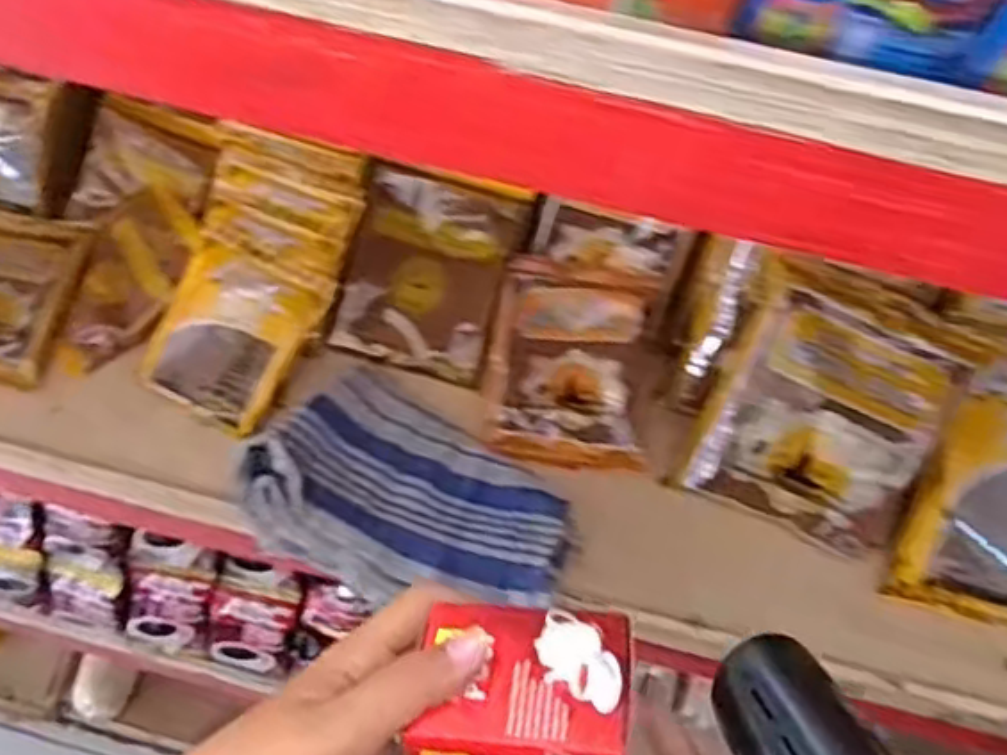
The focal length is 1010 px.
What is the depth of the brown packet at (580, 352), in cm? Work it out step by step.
Endpoints: (568, 272), (568, 469)
Real size ~ 13.3 cm
Size in pixels = 469 - 272 = 197 px
Distance from the camera = focal length * real size / size in pixels = 1010 * 13.3 / 197 = 68.2 cm
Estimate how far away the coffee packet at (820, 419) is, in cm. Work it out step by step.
Endpoints: (867, 311), (776, 521)
Real size ~ 13.9 cm
Size in pixels = sqrt((867 - 776)**2 + (521 - 311)**2) = 229 px
Distance from the camera = focal length * real size / size in pixels = 1010 * 13.9 / 229 = 61.3 cm
